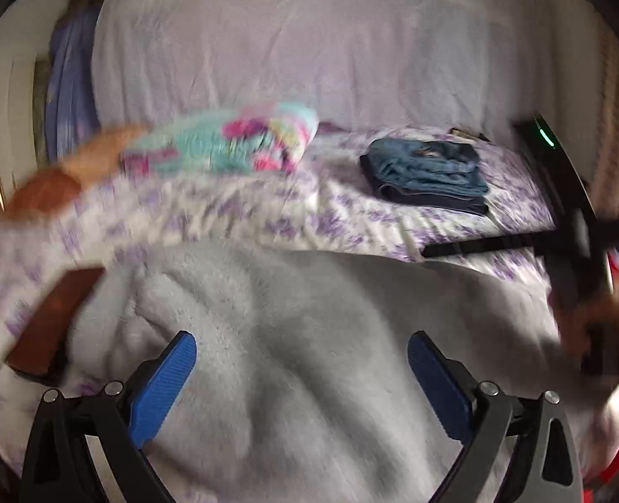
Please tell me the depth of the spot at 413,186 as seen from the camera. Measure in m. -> 0.438 meters
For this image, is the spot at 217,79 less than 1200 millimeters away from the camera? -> yep
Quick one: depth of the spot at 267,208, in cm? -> 35.1 centimeters
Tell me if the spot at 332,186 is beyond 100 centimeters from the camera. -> nope
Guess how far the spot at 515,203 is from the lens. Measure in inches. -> 21.6 inches
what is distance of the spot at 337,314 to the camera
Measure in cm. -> 17.1 centimeters
